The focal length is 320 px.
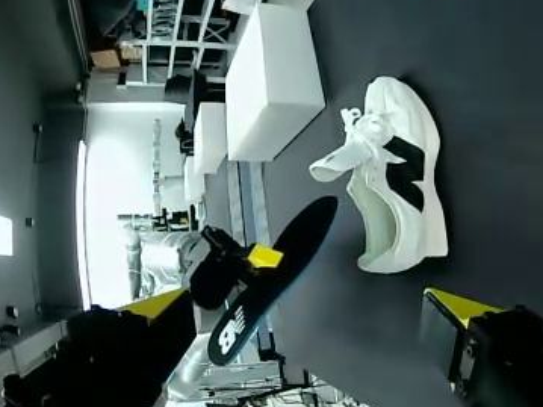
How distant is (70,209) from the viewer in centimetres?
413.5

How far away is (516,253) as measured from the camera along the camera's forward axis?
11.15 inches

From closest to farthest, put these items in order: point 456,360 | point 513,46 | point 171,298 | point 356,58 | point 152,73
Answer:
point 456,360 < point 171,298 < point 513,46 < point 356,58 < point 152,73

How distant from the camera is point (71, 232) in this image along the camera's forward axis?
4.093 metres

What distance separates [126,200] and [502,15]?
4821 millimetres

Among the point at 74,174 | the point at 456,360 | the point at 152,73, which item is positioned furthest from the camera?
the point at 152,73

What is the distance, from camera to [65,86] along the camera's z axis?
4273 millimetres

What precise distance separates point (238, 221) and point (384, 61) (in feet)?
3.825

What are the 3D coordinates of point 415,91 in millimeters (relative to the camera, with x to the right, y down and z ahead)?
(215, -168, 423)

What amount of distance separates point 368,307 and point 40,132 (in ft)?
17.898

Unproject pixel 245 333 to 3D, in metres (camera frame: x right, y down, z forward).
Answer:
(-0.031, 0.145, 0.334)

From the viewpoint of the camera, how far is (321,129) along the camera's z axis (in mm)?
708

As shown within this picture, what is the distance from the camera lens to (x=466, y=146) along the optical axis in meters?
0.347

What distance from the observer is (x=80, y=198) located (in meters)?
4.208

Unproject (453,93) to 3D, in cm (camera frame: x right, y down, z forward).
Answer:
(24.1, -14.6, 35.6)

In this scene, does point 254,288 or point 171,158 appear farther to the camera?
point 171,158

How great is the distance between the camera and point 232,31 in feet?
13.449

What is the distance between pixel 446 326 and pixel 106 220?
16.155ft

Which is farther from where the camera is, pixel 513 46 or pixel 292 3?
pixel 292 3

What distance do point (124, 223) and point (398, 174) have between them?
167.7cm

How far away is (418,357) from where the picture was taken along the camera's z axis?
0.440 metres

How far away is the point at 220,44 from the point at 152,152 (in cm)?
187.7

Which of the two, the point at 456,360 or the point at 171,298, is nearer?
the point at 456,360
